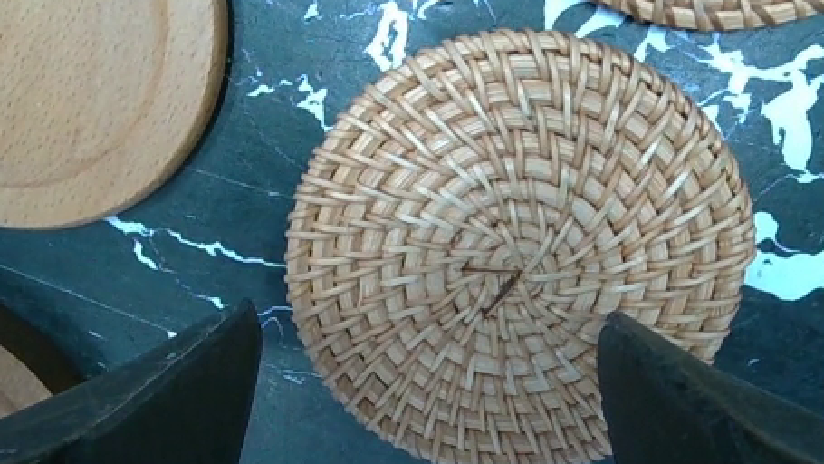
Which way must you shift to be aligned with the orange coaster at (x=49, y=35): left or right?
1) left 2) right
1)
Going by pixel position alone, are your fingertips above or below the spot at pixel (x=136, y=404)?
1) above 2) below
1)
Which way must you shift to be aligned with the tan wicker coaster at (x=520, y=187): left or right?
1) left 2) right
2)
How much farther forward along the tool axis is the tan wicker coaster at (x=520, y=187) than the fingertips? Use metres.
0.020 m
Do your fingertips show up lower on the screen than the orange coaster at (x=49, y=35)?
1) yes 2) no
1)
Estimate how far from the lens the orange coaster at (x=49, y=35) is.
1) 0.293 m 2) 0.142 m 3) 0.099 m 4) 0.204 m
2)
